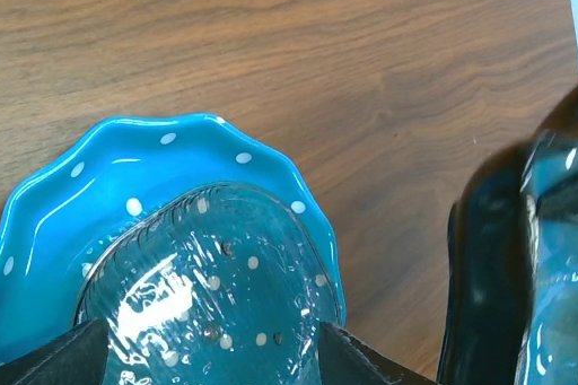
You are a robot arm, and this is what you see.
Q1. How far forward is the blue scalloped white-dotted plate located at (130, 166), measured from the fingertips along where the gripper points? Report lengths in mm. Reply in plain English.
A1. Approximately 96 mm.

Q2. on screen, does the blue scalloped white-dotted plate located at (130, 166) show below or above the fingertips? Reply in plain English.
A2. The blue scalloped white-dotted plate located at (130, 166) appears above the fingertips in the frame.

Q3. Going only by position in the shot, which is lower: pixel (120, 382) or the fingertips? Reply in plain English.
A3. Pixel (120, 382) is lower in the shot.

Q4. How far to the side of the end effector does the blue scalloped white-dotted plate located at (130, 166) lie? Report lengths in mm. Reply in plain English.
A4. Something like 43 mm left.

